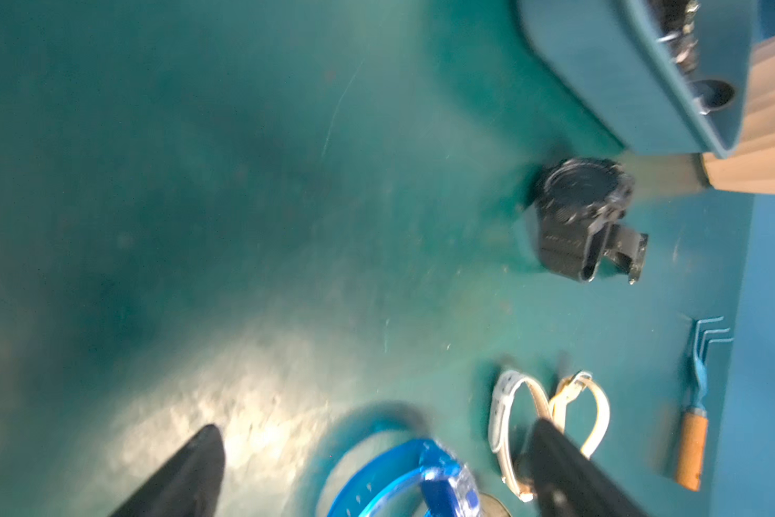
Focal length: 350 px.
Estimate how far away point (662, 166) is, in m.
0.359
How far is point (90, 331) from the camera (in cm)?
10.9
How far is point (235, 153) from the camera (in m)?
0.130
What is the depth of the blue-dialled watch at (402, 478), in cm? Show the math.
Actual size ≈ 5.9 cm
Opposite edges: (351, 478), (473, 478)
Size in pixels = 473 − 351 = 122 px
Depth = focal length × actual size ÷ size in pixels = 350 × 5.9 ÷ 122 = 16.9 cm
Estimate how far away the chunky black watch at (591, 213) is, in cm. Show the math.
Actual size ≈ 8.0 cm
Opposite edges: (590, 280), (593, 158)
Size in pixels = √((593 − 590)² + (280 − 158)²) = 122 px
Depth = focal length × actual size ÷ size in pixels = 350 × 8.0 ÷ 122 = 23.0 cm
